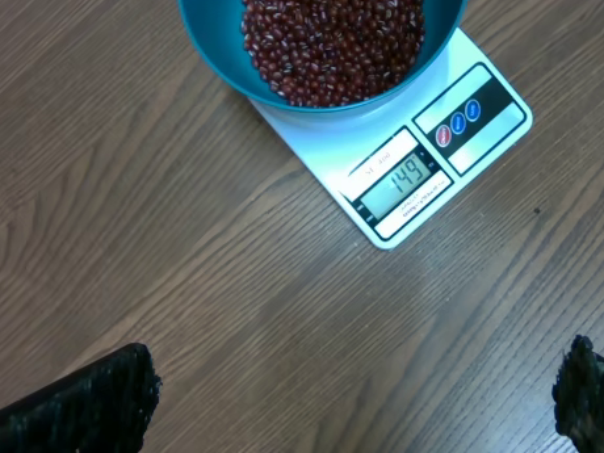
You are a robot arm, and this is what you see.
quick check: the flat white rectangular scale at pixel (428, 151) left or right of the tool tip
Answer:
right
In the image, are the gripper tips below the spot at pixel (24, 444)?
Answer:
no
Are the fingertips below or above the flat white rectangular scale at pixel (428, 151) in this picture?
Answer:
below
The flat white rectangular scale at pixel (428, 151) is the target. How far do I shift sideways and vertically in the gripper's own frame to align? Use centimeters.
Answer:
right: 4.8cm, down: 2.2cm
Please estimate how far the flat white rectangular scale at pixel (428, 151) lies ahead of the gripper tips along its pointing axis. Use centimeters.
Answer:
about 23.2cm
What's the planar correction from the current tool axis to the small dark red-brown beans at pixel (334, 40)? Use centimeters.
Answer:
left: 2.0cm, up: 5.3cm
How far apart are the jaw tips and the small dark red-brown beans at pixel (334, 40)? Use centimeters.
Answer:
about 24.5cm
